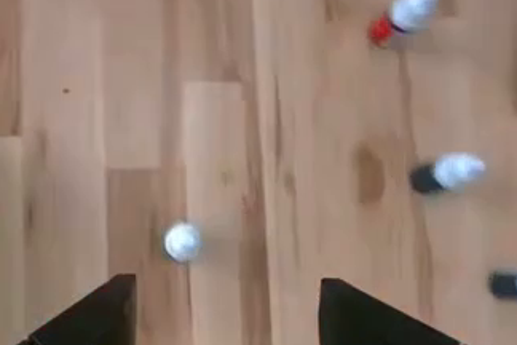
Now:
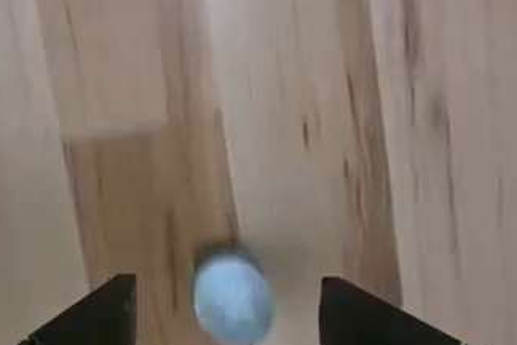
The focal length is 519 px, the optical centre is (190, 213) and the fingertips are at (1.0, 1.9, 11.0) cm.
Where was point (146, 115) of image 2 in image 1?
[149, 163]
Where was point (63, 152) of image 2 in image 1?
[105, 175]
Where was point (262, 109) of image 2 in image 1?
[205, 167]
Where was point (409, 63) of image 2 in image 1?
[277, 154]
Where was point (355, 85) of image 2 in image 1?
[250, 162]
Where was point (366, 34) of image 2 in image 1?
[257, 139]
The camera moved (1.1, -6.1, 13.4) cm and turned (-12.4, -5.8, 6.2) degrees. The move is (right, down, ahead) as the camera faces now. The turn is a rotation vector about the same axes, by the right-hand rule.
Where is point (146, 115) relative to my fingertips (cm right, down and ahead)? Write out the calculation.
Match in image 1: (149, 163)
Lens distortion: small
Without the rotation = (149, 163) rotated by (12.4, 5.8, -6.2) degrees = (189, 48)
Parallax in y = 48 - 115 = -67 px
Pixels from centre = 48 - 213 = -165 px
Depth = (focal length · move down - pixels from centre · move ahead) / parallax = (519 · (-6.1) - (-165) · 13.4) / (-67) = (-3165.9 - (-2211)) / (-67) = -954.9 / (-67) = 14.3 cm
Right of the camera = (x - centre x) · depth / focal length = (146 - 190) · 14.3 / 519 = -1.2 cm
Down from the camera = (y - centre y) · depth / focal length = (115 - 213) · 14.3 / 519 = -2.7 cm
From the fingertips = (right, down, depth) - fingertips = (-1.2, -2.7, 14.3) - (1.0, 1.9, 11.0) = (-2.2, -4.6, 3.3) cm
Would the fingertips close on that exact spot? no
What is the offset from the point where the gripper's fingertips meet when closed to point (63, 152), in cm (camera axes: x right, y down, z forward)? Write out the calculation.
Match in image 1: (105, 175)
Lens distortion: small
Without the rotation = (105, 175) rotated by (12.4, 5.8, -6.2) degrees = (146, 67)
Parallax in y = 67 - 152 = -85 px
Pixels from centre = 67 - 213 = -146 px
Depth = (focal length · move down - pixels from centre · move ahead) / parallax = (519 · (-6.1) - (-146) · 13.4) / (-85) = (-3165.9 - (-1956.4)) / (-85) = -1209.5 / (-85) = 14.2 cm
Right of the camera = (x - centre x) · depth / focal length = (63 - 190) · 14.2 / 519 = -3.5 cm
Down from the camera = (y - centre y) · depth / focal length = (152 - 213) · 14.2 / 519 = -1.7 cm
From the fingertips = (right, down, depth) - fingertips = (-3.5, -1.7, 14.2) - (1.0, 1.9, 11.0) = (-4.5, -3.6, 3.2) cm
Would the fingertips close on that exact spot? no
